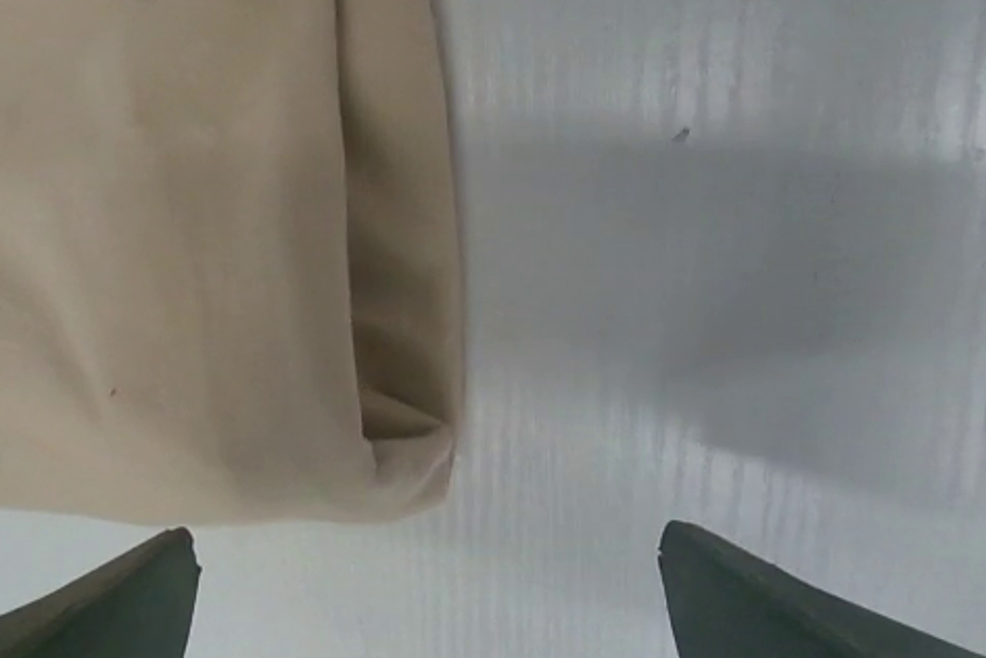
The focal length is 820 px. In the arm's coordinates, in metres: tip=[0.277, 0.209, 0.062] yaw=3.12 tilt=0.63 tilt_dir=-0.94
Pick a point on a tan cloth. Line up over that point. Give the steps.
Tan cloth: pixel (109, 214)
Where the gripper would land: (514, 450)
Error right in the image: about -0.088 m
Error up in the image: about 0.053 m
Image right, in the arm's axes = (cos(yaw), sin(yaw)) = (cos(3.12), sin(3.12)) = (-1.000, 0.022)
Image up, in the arm's axes = (-sin(yaw), cos(yaw)) = (-0.022, -1.000)
Move = error right * image right + error up * image up = -0.088 * (-1.000, 0.022) + 0.053 * (-0.022, -1.000) = (0.087, -0.055) m
Goal = tip + move = (0.277, 0.209) + (0.087, -0.055) = (0.364, 0.154) m
Length of the move = sqrt(0.087^2 + (-0.055)^2) = 0.103 m
Lined up to begin with (within 0.02 m)? 0.103 >= 0.02, so no
